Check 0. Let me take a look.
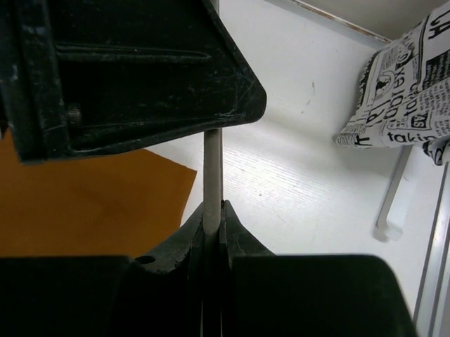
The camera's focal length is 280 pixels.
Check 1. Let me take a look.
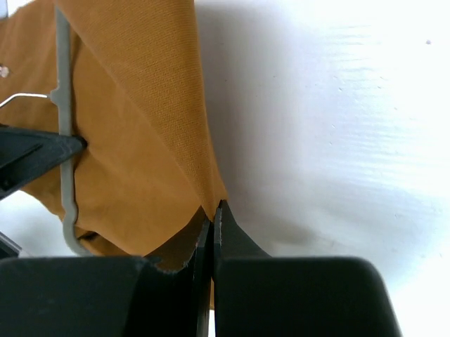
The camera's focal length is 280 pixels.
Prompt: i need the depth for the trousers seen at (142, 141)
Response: 24.0 centimeters

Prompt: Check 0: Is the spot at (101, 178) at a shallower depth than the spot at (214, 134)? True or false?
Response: false

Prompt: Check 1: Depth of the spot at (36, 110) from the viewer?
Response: 31.3 centimeters

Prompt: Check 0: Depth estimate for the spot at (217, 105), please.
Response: 10.2 centimeters

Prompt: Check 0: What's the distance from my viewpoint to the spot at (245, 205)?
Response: 41.7 centimeters

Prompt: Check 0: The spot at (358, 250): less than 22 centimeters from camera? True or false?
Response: false

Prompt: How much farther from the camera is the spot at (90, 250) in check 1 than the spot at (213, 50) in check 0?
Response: 20.4 centimeters

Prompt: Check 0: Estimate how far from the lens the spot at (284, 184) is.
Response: 43.1 centimeters

